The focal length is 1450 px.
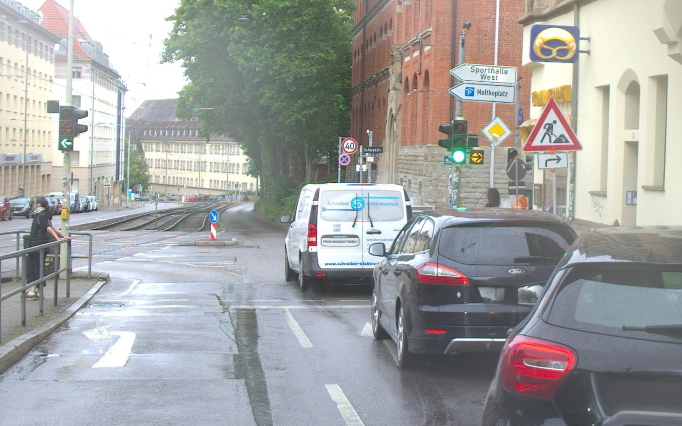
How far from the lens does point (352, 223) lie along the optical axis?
2348 centimetres

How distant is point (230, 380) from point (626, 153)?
45.2ft

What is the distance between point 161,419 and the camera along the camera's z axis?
1015 centimetres

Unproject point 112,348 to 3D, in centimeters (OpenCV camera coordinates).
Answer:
(-240, 142, 1520)

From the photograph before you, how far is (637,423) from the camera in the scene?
5.51 meters

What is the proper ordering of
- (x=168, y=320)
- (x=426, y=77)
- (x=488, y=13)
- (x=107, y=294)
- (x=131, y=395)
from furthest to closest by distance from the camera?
(x=426, y=77) > (x=488, y=13) > (x=107, y=294) > (x=168, y=320) > (x=131, y=395)

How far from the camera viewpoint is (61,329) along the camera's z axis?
1684cm

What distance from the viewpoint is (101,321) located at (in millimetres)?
18751

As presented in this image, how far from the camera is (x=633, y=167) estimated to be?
24.7 metres

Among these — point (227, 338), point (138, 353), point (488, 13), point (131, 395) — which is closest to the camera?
point (131, 395)

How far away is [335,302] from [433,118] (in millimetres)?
34030

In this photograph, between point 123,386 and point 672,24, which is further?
point 672,24

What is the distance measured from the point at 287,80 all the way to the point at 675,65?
58.5m

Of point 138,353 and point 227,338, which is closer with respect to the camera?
point 138,353

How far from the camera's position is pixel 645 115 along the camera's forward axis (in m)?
24.7

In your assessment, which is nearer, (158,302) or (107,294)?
(158,302)

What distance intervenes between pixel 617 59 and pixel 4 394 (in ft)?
54.1

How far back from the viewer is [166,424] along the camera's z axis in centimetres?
988

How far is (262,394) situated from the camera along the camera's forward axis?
1166cm

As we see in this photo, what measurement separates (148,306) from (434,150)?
35099 millimetres

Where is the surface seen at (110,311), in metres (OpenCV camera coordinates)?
(-3.17, 1.35, 19.89)

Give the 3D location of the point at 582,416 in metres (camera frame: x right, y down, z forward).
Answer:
(0.94, 0.79, 5.63)

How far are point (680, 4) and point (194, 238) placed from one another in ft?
92.4
